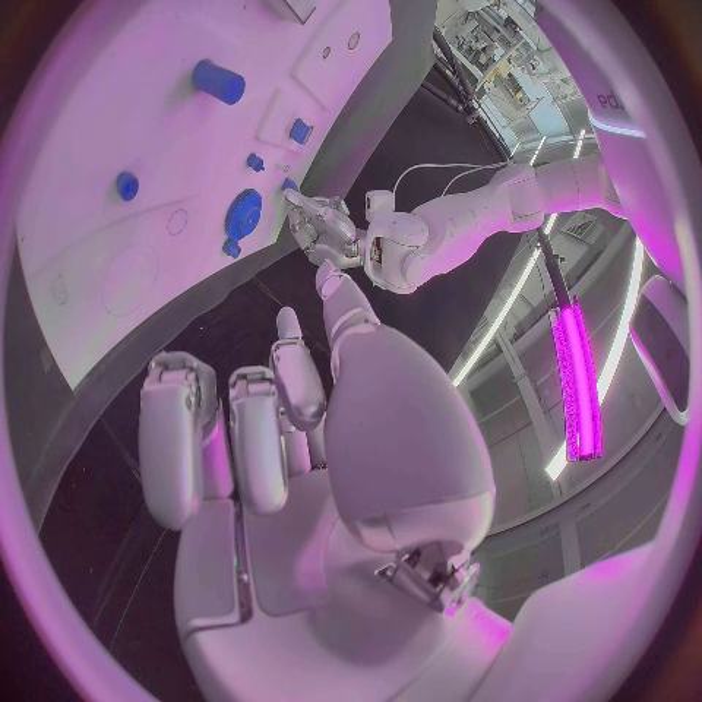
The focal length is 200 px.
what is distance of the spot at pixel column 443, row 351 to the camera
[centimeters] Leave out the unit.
120.6
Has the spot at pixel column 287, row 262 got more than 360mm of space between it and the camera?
yep
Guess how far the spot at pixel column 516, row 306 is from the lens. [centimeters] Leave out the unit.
243.5
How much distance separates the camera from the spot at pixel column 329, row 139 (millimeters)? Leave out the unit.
283
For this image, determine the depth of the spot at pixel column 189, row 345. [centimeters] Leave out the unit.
57.9
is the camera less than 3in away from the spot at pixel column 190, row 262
nope
